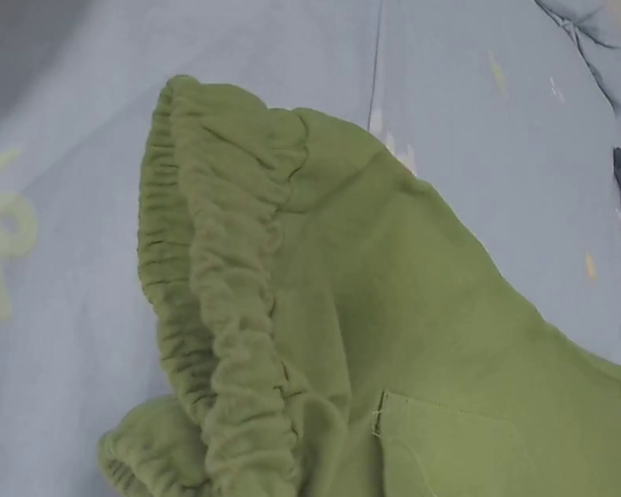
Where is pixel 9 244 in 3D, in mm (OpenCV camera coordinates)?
(-91, -3, 103)

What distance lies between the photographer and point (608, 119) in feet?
2.377

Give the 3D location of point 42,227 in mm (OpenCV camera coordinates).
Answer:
(-83, -9, 111)

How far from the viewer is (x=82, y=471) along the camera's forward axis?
9.8 centimetres

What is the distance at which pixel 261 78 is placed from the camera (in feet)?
0.599

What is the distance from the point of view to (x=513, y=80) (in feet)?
1.304

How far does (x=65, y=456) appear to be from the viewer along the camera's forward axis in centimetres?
9.6

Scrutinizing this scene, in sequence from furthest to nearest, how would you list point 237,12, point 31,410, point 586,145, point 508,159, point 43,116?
point 586,145 > point 508,159 > point 237,12 > point 43,116 > point 31,410

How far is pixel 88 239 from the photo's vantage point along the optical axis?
0.119 metres

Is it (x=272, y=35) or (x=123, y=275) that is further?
(x=272, y=35)

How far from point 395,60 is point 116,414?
0.258m

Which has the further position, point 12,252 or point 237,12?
point 237,12

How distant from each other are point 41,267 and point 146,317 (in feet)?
0.123

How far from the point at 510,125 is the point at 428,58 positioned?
116 millimetres

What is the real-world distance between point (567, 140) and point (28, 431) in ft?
1.910

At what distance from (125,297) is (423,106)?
0.732ft

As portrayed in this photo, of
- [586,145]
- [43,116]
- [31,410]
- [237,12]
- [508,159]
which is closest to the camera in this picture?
[31,410]

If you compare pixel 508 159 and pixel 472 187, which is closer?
pixel 472 187

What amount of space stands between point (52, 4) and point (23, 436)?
161mm

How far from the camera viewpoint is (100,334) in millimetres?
113

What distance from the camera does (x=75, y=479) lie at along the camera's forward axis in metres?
0.096

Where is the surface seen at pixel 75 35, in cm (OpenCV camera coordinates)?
(-8.7, -8.6, 13.3)

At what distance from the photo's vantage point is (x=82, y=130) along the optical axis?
127mm
